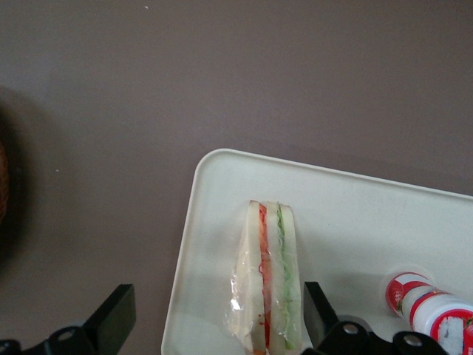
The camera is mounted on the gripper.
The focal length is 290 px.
**Question:** How far left/right must the TCP travel to sit in line with the sandwich at (264, 314)?
**Answer:** 0.034 m to the right, more or less.

**Question:** Does the tray at (365, 228) appear on the left or right relative to the tool tip?
**Answer:** Right!

**Question:** The tray at (365, 228): how far in front of the fingers, along the direction the hand points?
**Answer:** Around 0.145 m to go.

**Question:** if the hand moves 0.089 m straight ahead, does it still fall short of the sandwich at (264, 314)
Yes or no?
**Answer:** no

**Question:** In the tool frame, where vertically is the sandwich at (264, 314) compared with the gripper's line of pointing?
**Answer:** Jog 0.065 m down.

